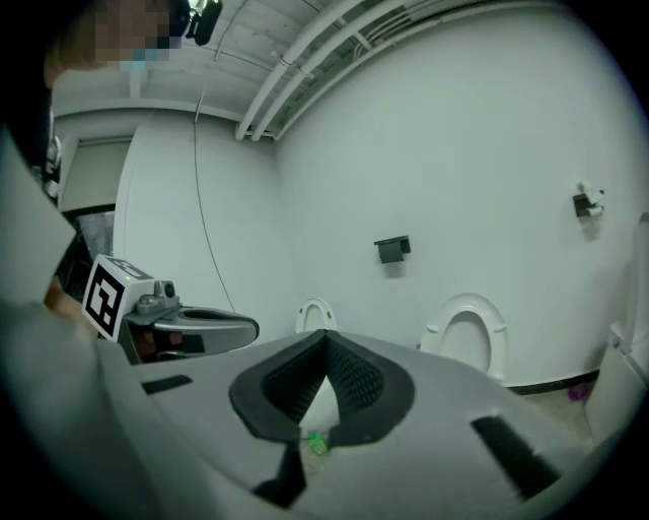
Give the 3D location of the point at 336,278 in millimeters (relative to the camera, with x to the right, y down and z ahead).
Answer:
(81, 198, 1218)

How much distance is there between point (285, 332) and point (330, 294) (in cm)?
64.0

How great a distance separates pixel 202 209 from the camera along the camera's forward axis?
1.083m

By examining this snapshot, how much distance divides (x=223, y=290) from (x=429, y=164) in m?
1.679

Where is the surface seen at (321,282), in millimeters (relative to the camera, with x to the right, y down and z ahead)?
(-36, 253, 1334)

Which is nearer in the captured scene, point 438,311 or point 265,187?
point 438,311

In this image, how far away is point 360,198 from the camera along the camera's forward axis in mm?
989

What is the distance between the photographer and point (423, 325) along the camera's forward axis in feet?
2.574

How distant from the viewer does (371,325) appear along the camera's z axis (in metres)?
1.033

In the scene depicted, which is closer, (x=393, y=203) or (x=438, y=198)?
(x=438, y=198)

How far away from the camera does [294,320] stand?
1.505 m

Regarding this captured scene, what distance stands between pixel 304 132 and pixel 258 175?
668mm

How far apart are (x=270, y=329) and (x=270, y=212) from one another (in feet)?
3.836

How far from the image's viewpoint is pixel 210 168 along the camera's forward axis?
1.152 m

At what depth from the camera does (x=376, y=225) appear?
36.93 inches

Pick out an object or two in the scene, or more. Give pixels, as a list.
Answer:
- seat [469,340]

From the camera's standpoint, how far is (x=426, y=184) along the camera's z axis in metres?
0.703
